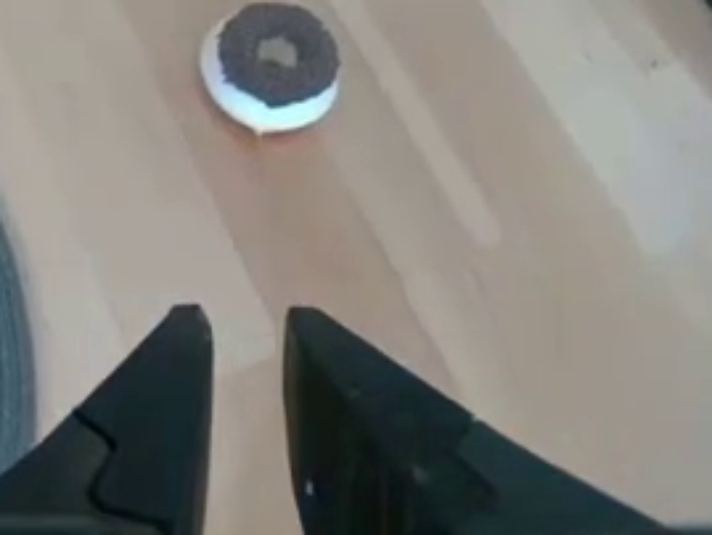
the spot at (448, 88) depth value - 13.6 inches
farther item, the spot at (697, 184) vs the spot at (461, 332) - The spot at (697, 184)
viewer distance to the spot at (318, 128) - 12.5 inches
